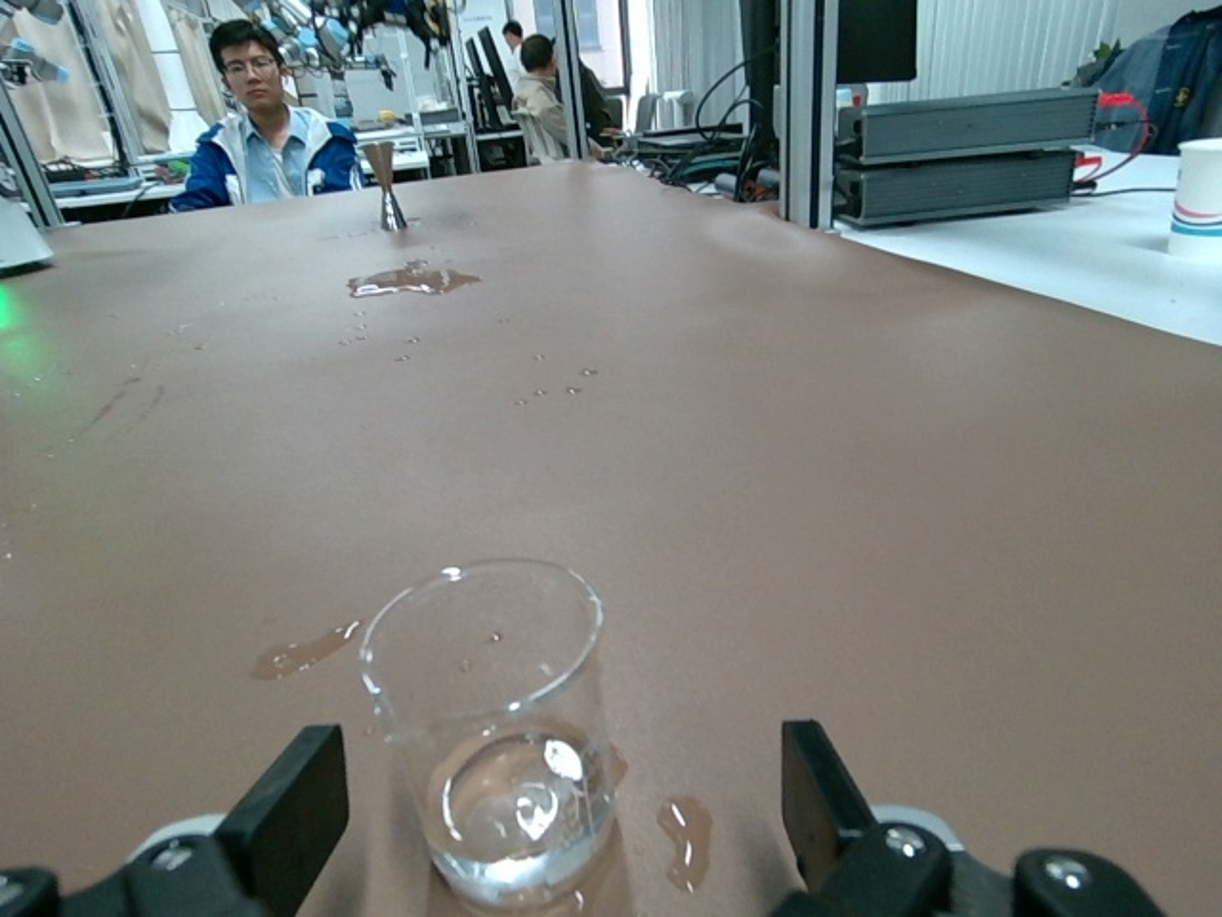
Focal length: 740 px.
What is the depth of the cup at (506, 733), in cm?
20.7
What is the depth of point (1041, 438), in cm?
32.9
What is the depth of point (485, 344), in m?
0.528
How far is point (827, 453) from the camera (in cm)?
33.5
